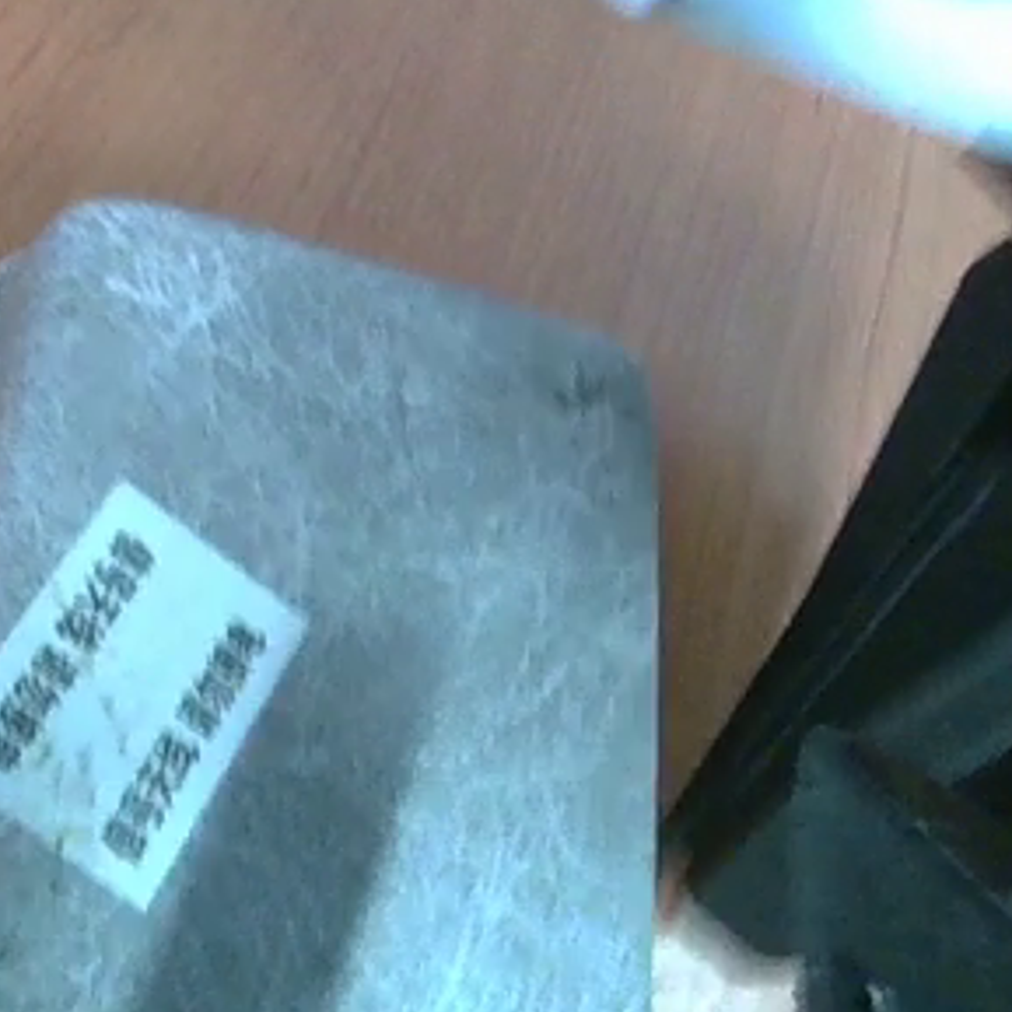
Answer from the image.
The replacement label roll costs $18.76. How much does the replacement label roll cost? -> The replacement label roll costs $18.76.
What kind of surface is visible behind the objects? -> It is a brown surface with a wood-grain look.
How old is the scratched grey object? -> I can't tell its age from the photo.
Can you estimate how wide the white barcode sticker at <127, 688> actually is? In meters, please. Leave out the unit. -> 0.02
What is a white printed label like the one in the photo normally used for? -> Identifying or labelling an item
